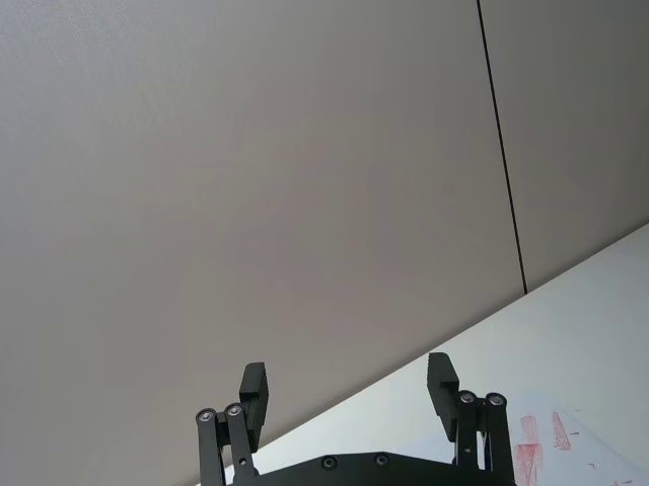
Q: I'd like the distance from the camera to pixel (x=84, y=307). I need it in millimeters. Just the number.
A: 334
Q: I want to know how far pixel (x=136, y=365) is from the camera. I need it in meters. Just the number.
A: 0.364
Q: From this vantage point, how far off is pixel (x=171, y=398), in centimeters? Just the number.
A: 38.5
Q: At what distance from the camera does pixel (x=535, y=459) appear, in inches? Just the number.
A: 11.5
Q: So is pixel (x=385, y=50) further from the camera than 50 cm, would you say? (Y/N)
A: N.
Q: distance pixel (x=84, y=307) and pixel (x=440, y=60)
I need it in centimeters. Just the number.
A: 43.1
